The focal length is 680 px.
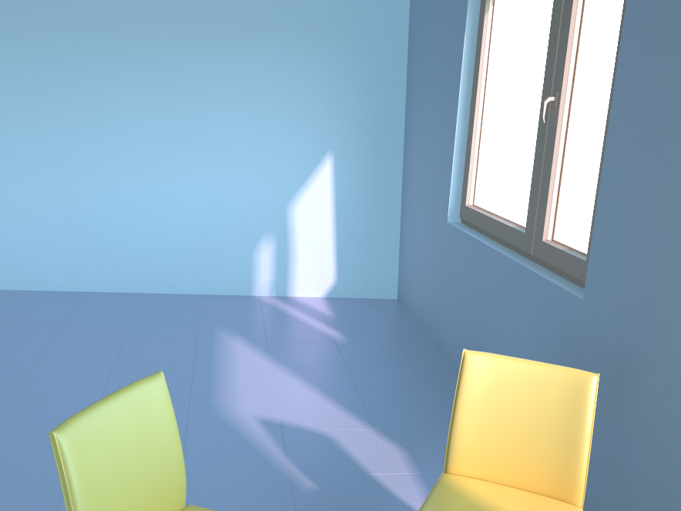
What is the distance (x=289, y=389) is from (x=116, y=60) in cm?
249

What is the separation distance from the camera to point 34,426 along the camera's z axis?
270 centimetres

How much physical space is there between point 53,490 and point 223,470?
1.90 ft

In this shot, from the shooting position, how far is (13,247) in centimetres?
443

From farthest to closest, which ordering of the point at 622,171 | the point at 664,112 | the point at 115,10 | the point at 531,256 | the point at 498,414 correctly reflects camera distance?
the point at 115,10
the point at 531,256
the point at 622,171
the point at 664,112
the point at 498,414

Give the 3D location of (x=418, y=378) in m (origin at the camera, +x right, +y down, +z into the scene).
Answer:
(0.39, 0.61, 3.43)

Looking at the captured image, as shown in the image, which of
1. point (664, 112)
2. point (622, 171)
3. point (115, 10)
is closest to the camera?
point (664, 112)

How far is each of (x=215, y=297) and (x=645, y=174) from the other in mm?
3143

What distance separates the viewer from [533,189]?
9.38ft

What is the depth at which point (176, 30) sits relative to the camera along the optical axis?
438cm

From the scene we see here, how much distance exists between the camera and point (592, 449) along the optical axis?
2.27 m

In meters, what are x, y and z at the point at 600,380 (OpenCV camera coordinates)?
(0.84, 0.40, 2.23)

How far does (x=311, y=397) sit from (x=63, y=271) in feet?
7.41

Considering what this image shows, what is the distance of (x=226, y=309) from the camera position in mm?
4343

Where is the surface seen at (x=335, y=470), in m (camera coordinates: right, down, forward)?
(-0.02, 0.80, 2.52)

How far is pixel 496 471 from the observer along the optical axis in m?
1.81

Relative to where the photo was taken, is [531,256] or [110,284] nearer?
[531,256]

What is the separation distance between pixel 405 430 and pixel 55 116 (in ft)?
9.86

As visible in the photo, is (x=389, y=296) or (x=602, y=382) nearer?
(x=602, y=382)

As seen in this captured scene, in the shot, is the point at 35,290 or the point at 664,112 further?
the point at 35,290

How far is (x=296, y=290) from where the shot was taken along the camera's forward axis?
15.4 ft

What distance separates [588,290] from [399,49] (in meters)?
2.80

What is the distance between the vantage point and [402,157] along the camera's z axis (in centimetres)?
471
